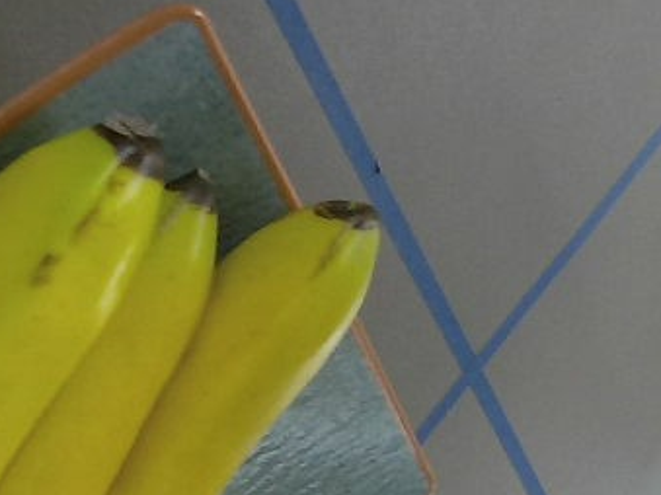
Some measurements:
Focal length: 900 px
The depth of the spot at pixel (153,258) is 7.8 inches.
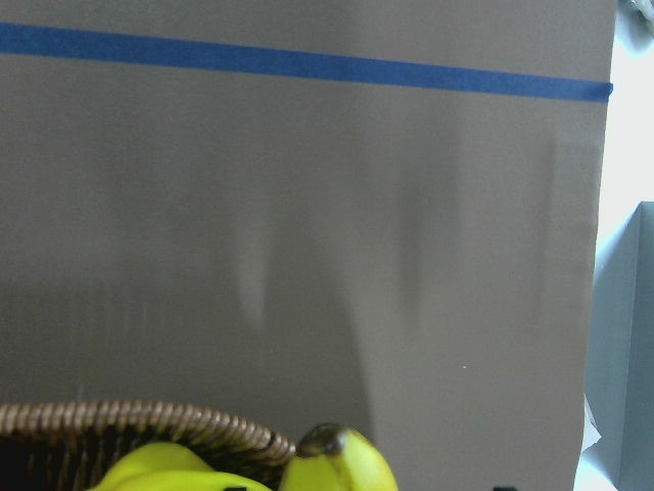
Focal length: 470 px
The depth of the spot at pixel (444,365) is 9.3 inches.
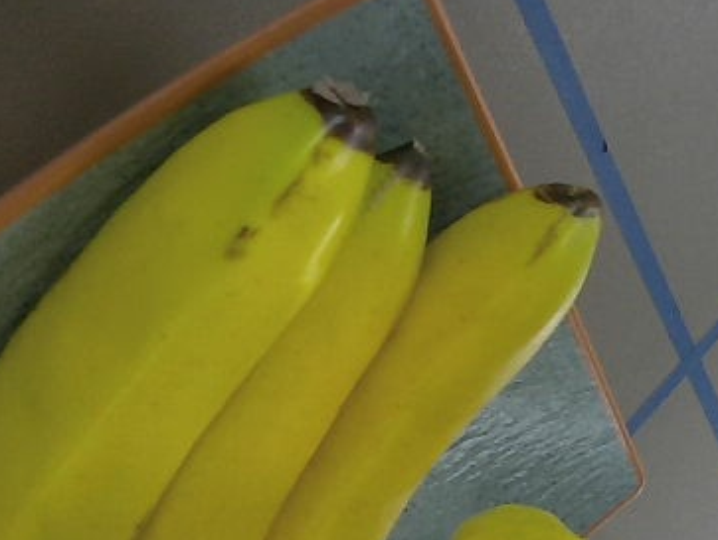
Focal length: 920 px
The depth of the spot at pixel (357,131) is 7.1 inches.
